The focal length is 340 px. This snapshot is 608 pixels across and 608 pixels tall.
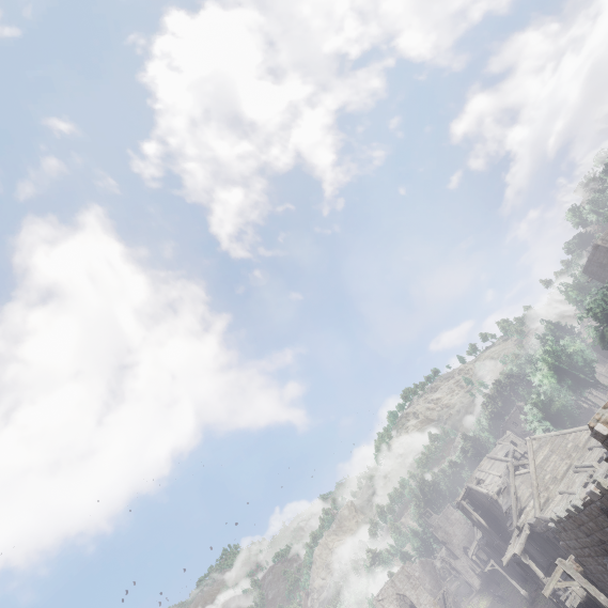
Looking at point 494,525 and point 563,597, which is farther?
point 494,525

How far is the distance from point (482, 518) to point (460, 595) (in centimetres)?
3703

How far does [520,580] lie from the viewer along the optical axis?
44.5 metres

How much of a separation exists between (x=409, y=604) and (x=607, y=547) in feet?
153

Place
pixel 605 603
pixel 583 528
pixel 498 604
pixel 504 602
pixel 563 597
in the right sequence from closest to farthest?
pixel 605 603, pixel 583 528, pixel 563 597, pixel 504 602, pixel 498 604

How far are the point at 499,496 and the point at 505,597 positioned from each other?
19.4 meters

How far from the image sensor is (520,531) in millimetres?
27350

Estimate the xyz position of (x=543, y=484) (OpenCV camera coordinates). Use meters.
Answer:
(17.42, 12.98, 24.51)

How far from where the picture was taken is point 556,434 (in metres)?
25.8

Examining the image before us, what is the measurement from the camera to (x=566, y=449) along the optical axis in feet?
82.5

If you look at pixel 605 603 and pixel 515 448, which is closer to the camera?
pixel 605 603

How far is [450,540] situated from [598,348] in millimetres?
48611

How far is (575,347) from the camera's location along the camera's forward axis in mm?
36560

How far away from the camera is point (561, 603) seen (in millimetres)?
24041

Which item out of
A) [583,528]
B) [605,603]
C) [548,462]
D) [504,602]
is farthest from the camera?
[504,602]

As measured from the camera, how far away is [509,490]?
33.5 m

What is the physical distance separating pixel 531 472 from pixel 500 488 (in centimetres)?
1753

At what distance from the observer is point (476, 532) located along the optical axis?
59.5m

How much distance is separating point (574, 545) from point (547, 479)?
9.57 metres

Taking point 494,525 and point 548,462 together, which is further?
point 494,525

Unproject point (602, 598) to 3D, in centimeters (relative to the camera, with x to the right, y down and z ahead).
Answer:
(1106, 1084, 1257)

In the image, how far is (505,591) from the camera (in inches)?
1831

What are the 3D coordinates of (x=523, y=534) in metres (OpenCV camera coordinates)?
(17.18, 17.88, 26.59)
